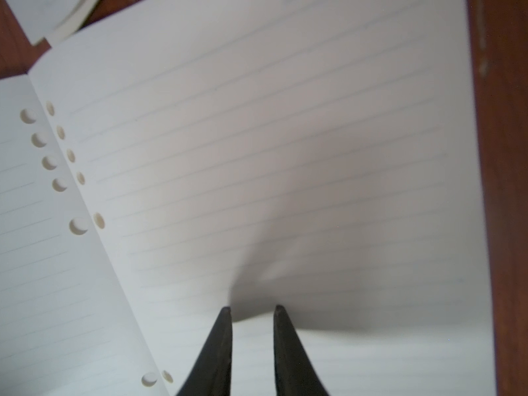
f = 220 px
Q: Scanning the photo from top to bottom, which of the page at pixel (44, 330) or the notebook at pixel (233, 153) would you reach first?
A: the notebook
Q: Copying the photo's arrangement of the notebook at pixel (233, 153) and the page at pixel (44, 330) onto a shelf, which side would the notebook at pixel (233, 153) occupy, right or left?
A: right
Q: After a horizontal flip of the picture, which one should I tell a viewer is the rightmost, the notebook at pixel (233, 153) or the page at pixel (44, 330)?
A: the page
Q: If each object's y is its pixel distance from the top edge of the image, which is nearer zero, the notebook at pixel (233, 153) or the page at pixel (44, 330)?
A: the notebook
